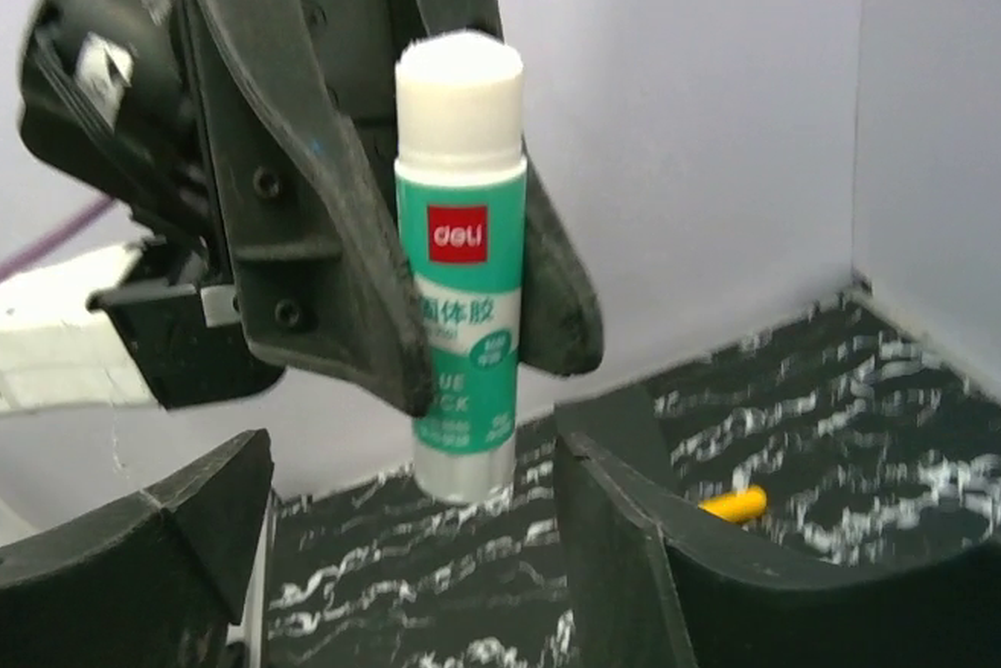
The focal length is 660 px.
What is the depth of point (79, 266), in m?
0.29
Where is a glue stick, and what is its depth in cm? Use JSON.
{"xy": [462, 162], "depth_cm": 9.2}
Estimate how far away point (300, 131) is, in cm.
11.8
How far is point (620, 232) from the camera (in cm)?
69.0
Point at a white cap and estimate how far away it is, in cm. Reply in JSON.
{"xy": [457, 69], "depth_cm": 8.7}
